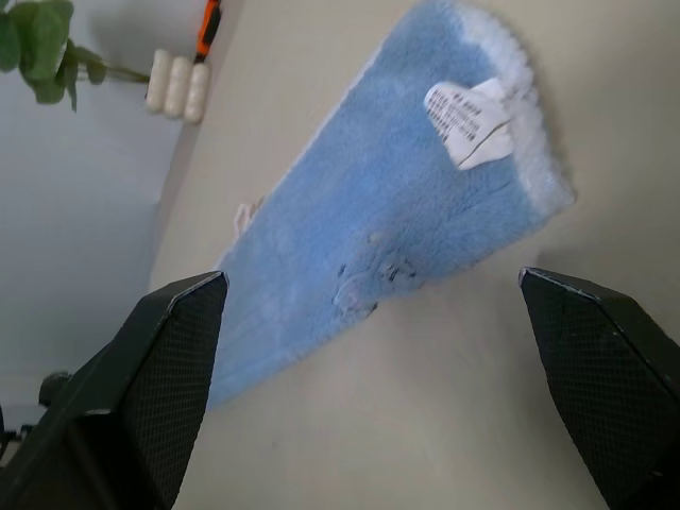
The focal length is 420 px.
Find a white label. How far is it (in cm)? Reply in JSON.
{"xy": [473, 121], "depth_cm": 12.5}
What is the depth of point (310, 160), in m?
0.230
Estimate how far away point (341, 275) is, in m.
0.188
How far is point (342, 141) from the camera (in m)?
0.202
